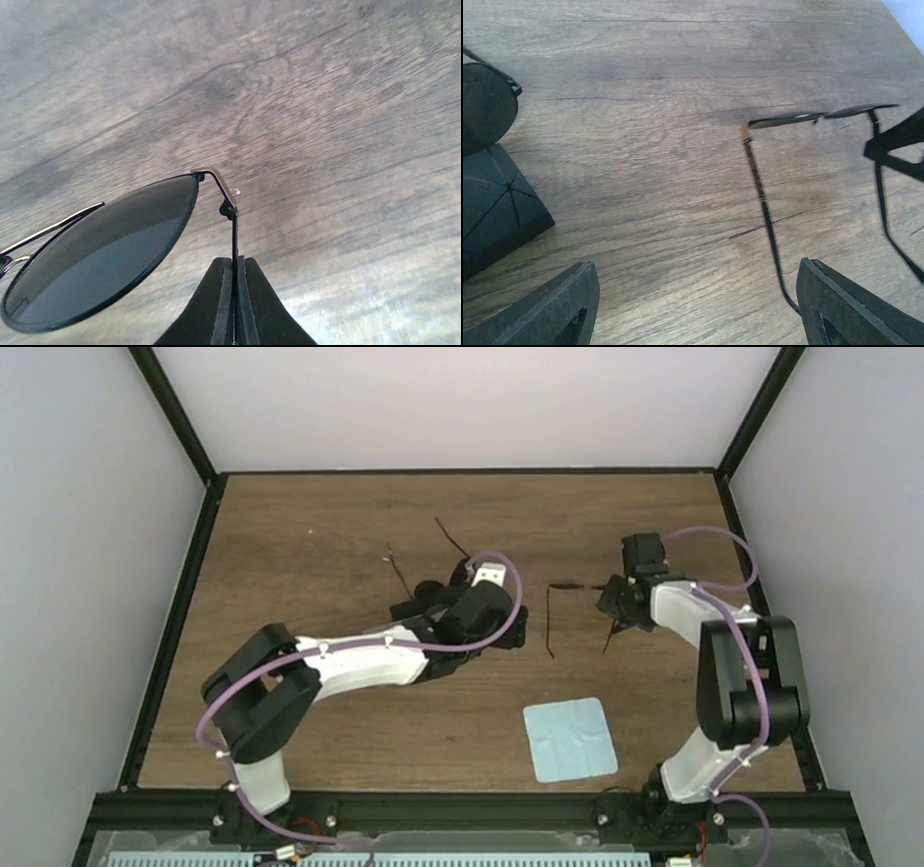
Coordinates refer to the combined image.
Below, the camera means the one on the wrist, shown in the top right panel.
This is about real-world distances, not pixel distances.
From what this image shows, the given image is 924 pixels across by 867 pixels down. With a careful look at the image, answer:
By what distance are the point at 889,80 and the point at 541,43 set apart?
1.363 feet

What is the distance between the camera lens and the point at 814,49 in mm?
353

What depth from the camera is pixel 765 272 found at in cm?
21.1

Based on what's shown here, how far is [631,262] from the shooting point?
0.614 ft

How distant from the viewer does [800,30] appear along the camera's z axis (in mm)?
363

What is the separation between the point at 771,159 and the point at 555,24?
0.232 m

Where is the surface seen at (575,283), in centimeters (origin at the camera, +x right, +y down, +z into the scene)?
(-3.3, 3.0, 7.8)

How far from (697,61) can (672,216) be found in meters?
0.165

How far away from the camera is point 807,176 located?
0.262 metres

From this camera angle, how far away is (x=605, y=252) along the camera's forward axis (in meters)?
0.185

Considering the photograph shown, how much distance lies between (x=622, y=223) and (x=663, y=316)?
0.066 m

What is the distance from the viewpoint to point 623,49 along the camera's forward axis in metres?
0.262

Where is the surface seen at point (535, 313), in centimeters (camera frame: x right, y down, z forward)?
(-3.5, 3.0, 6.0)

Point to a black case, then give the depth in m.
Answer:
(495, 208), 0.145 m

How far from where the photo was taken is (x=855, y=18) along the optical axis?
1.372 ft

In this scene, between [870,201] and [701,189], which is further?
[870,201]

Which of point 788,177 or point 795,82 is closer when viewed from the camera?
point 788,177

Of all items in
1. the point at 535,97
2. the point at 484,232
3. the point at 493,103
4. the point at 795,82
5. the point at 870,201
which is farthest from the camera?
the point at 795,82
